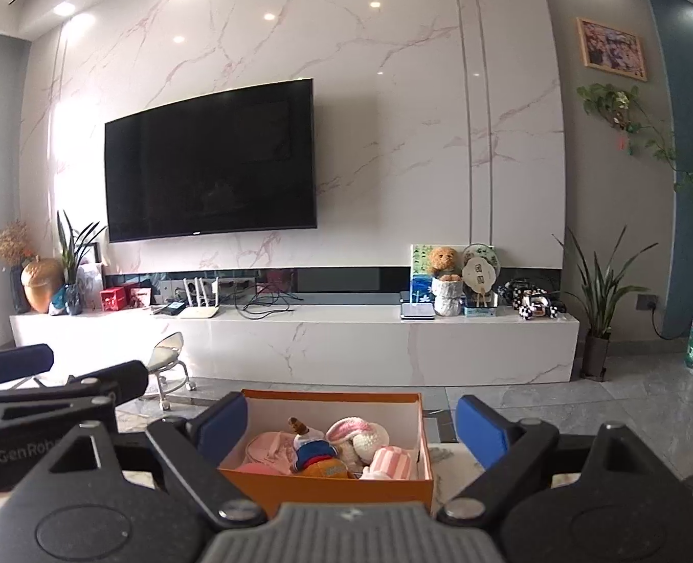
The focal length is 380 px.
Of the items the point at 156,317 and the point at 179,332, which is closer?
the point at 179,332

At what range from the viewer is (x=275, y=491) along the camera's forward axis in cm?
39.4

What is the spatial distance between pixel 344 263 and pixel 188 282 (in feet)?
2.742

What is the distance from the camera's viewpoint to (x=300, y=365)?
1.709 meters

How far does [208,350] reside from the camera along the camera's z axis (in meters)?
1.755

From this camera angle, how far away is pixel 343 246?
184.1 centimetres

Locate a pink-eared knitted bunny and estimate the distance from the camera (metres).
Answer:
(360, 434), 0.509 metres

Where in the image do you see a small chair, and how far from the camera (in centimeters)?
(168, 358), 156.0 centimeters

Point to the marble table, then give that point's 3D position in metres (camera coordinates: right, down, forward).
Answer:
(444,455), at (0.166, 0.293, 0.587)

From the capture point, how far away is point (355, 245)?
72.12 inches

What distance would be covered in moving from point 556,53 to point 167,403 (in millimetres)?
2535

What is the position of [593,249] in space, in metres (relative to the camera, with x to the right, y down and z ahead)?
(1.280, -0.189, 1.692)

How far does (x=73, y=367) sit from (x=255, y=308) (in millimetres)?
1302

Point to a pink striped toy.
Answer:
[390, 465]

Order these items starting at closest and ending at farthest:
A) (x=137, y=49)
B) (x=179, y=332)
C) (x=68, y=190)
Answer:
(x=179, y=332)
(x=137, y=49)
(x=68, y=190)

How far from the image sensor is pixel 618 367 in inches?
63.99

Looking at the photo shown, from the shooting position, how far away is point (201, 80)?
174.3 centimetres

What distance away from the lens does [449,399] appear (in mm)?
1537

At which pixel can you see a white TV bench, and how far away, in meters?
[309,337], 1.672 meters

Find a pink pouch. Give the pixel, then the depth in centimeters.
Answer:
(265, 447), 56.3 centimeters

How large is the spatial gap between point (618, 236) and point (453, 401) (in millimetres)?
1259

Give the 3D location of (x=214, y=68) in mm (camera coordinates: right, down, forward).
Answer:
(-697, -1139, 1720)

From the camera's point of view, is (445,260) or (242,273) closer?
(445,260)
